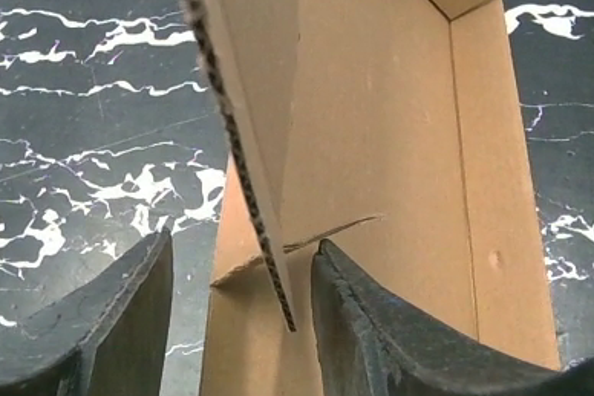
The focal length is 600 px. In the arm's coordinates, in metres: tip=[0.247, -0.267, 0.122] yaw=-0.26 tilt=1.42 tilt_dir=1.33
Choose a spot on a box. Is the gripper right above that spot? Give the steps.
Box: at (346, 20)
Where the gripper would land: (238, 254)
Gap right in the picture ≈ 0.035 m
Gap up in the picture ≈ 0.103 m
Picture right, in the arm's axes = (cos(yaw), sin(yaw)) = (cos(-0.26), sin(-0.26)) = (0.966, -0.257)
Picture up, in the arm's axes = (-sin(yaw), cos(yaw)) = (0.257, 0.966)
Move = gap right · picture right + gap up · picture up = 0.035 · (0.966, -0.257) + 0.103 · (0.257, 0.966) = (0.060, 0.091) m
Target = tip + move = (0.247, -0.267) + (0.060, 0.091) = (0.307, -0.176) m
Length of the move = √(0.060² + 0.091²) = 0.109 m
Lined up (within 0.02 m)? 0.109 ≥ 0.02, so no
